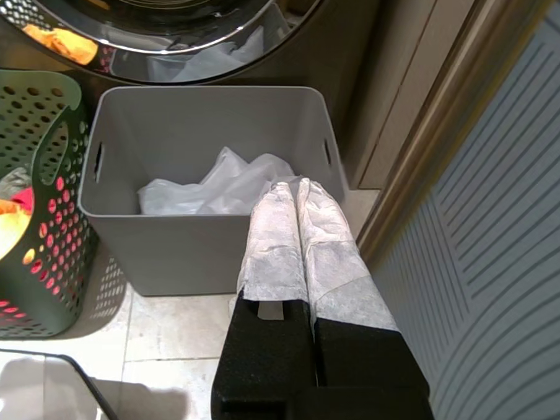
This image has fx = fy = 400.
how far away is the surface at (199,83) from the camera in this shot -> 65.5 cm.
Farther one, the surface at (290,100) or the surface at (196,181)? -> The surface at (196,181).
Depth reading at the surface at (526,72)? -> 27.1 cm.
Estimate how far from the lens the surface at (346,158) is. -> 88.1 cm.
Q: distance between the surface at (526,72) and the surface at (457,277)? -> 17.5 cm.
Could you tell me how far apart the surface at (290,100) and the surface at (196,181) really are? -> 25.8 cm.
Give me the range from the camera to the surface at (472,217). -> 33.8 cm.
